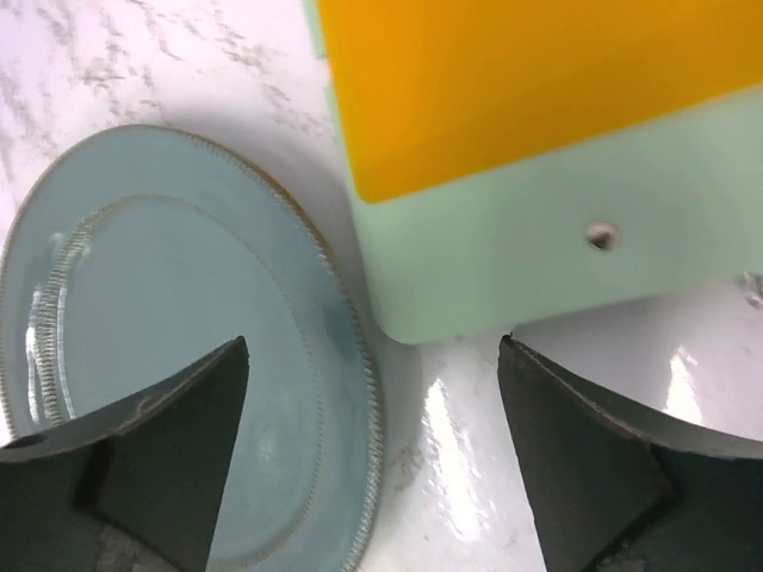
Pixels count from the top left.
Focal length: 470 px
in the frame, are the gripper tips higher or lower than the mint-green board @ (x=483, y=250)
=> Lower.
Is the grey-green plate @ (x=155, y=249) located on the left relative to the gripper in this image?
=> Yes.
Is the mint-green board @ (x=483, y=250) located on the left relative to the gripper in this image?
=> No.
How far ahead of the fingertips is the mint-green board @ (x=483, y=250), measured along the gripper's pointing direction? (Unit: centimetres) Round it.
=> 2 centimetres.
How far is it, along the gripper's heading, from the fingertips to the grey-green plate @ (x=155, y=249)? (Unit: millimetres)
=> About 65 millimetres.
